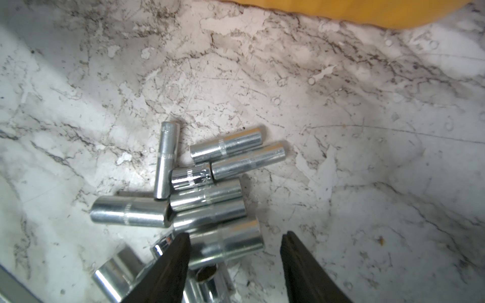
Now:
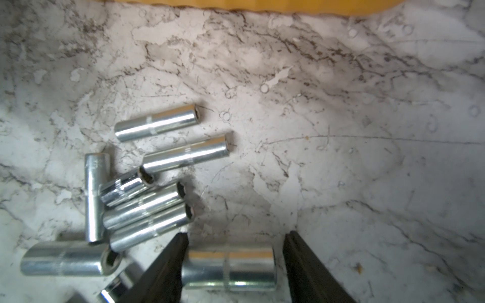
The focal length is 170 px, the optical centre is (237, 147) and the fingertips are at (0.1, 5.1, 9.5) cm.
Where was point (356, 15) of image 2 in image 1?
[392, 28]
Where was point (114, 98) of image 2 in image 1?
[179, 76]
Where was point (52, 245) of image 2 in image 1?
[116, 199]
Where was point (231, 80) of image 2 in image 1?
[283, 71]
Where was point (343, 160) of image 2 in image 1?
[373, 148]
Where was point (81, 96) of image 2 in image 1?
[150, 71]
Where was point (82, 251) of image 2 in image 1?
[147, 205]
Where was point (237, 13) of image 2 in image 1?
[293, 16]
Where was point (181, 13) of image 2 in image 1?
[244, 10]
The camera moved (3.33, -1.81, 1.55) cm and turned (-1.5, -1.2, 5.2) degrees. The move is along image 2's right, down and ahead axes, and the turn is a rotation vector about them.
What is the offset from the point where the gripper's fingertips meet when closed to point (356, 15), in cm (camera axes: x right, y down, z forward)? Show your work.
In image 1: (392, 28)
Lens distortion: small
Corrected for the turn = (392, 28) rotated by (1.5, 1.2, -5.2) degrees = (390, 4)
Shift in x = 390 - 356 = 34 px
Pixels from centre = 390 - 237 = 153 px
Depth = (focal length * move right - pixels from centre * move ahead) / shift = (170 * 3.33 - 153 * 1.55) / 34 = (566.1 - 237.15) / 34 = 328.95 / 34 = 9.7 cm
Right of the camera ≈ 6.8 cm
Down from the camera ≈ -7.1 cm
From the fingertips = (right, down, depth) - fingertips = (6.8, -7.1, 9.7) - (0.1, 5.1, 9.5) = (6.7, -12.2, 0.2) cm
Between the fingers? no
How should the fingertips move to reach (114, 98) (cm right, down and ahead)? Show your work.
In image 1: (179, 76)
Lens distortion: small
Corrected for the turn = (179, 76) rotated by (1.5, 1.2, -5.2) degrees = (176, 77)
Shift in x = 176 - 114 = 62 px
Pixels from centre = 176 - 237 = -61 px
Depth = (focal length * move right - pixels from centre * move ahead) / shift = (170 * 3.33 - (-61) * 1.55) / 62 = (566.1 - (-94.55)) / 62 = 660.65 / 62 = 10.7 cm
Right of the camera ≈ -7.8 cm
Down from the camera ≈ -2.9 cm
From the fingertips = (right, down, depth) - fingertips = (-7.8, -2.9, 10.7) - (0.1, 5.1, 9.5) = (-7.9, -8.0, 1.2) cm
Between the fingers? no
